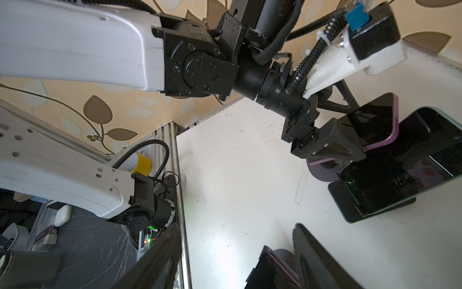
Operator: How far are the gripper fingertips from the black holder at (x=349, y=207), in millimetres?
Robot: 291
Operator: In this picture, how far from the camera is the phone stand at (x=322, y=175), in millimetres?
Robot: 335
Operator: How far does the phone stand at (x=322, y=175) sit to either side of the jaws, in millimetres? Positive means right.
Robot: +179
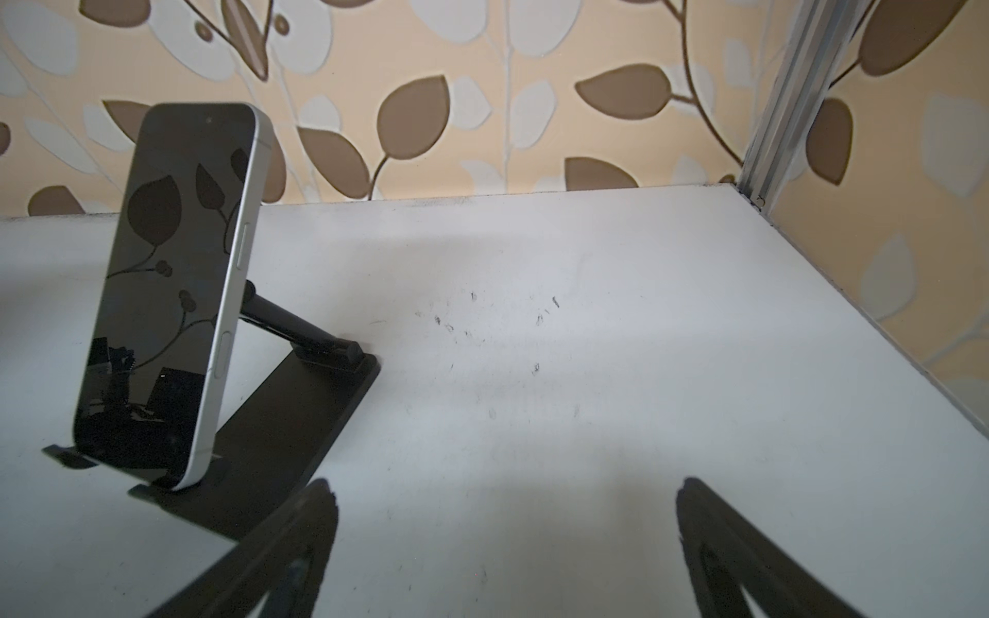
Operator: How far are the gripper fingertips from the white-edged phone at (x=171, y=289), in millimetres?
Robot: 158
Operator: In this picture, how far from the camera is the black folding stand at (x=289, y=413), in millimetres?
Robot: 220
Operator: How far does the black folding stand at (x=289, y=413) sit to either side of the jaws, in millimetres? Positive means right.
Robot: -137
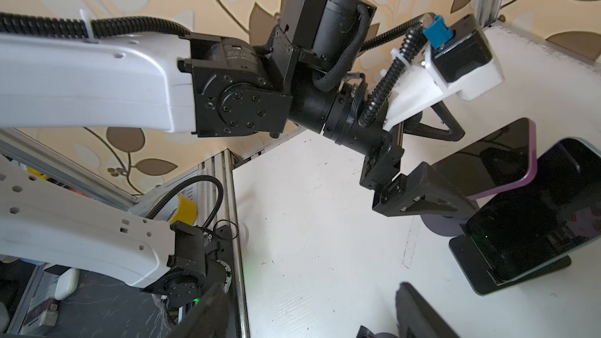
Operator: How far are the gripper fingertips from the round-based phone stand at (x=440, y=224), in millimetres?
Robot: 329
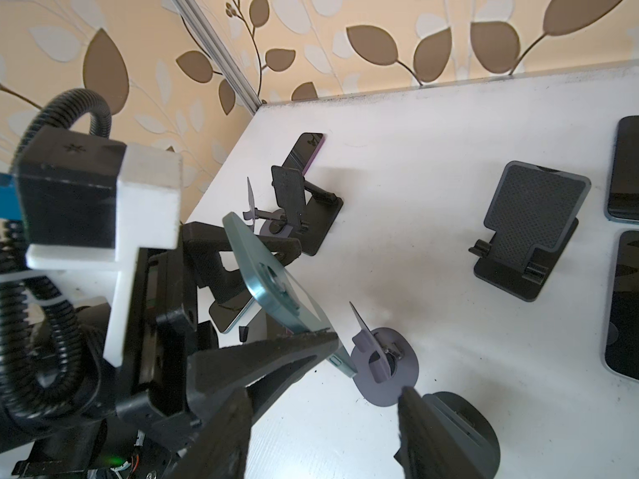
Operator: How far are the gripper fingertips from the round purple phone stand at (x=383, y=371), in millimetres?
Robot: 273
